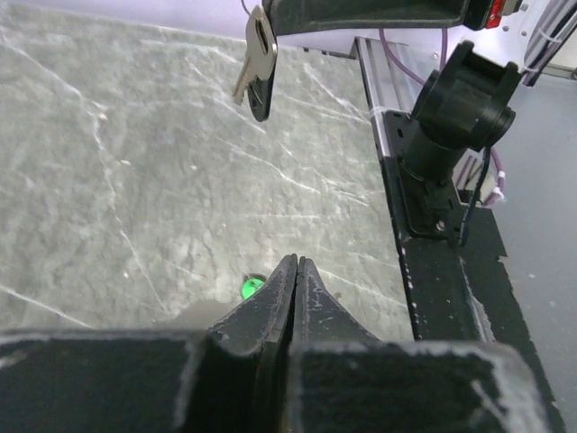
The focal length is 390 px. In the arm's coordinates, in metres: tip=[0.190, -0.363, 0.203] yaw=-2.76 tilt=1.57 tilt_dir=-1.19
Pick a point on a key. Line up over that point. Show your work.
Key: pixel (259, 63)
Spot straight below the gripper: (264, 395)
Offset right in the image ≈ -0.024 m
Offset up in the image ≈ 0.061 m
Image right, in the arm's axes = (cos(yaw), sin(yaw)) = (cos(-2.76), sin(-2.76)) = (-0.928, -0.372)
Image up, in the arm's axes = (-sin(yaw), cos(yaw)) = (0.372, -0.928)
Move = offset right × image right + offset up × image up = -0.024 × (-0.928, -0.372) + 0.061 × (0.372, -0.928) = (0.045, -0.048) m
Goal = tip + move = (0.190, -0.363) + (0.045, -0.048) = (0.235, -0.411) m
Length of the move = √(0.045² + (-0.048)²) = 0.066 m
Lined up before the move (within 0.02 m)? 0.066 ≥ 0.02, so no
